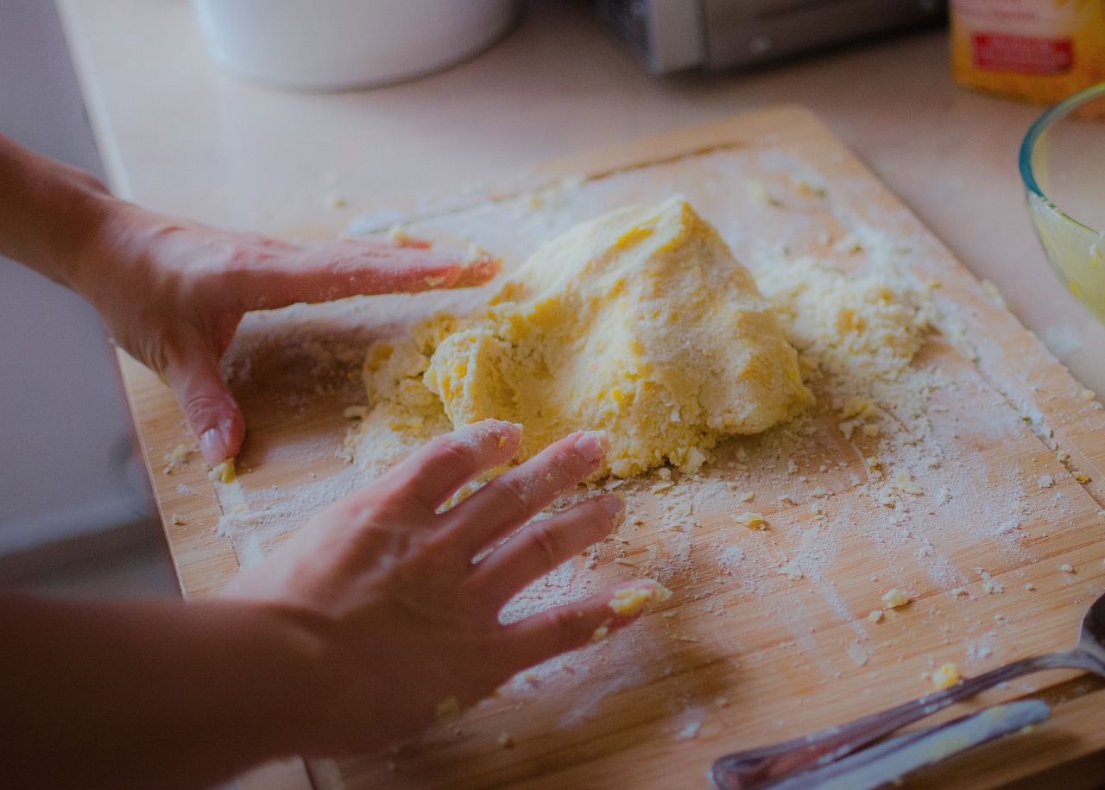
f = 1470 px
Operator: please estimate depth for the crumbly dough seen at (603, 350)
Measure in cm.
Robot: 61.3
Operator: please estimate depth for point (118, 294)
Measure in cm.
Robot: 64.6
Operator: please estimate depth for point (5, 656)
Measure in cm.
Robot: 45.8
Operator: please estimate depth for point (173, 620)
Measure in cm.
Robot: 47.9
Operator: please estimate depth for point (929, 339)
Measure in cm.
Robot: 64.1
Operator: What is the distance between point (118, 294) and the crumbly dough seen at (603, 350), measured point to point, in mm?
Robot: 215
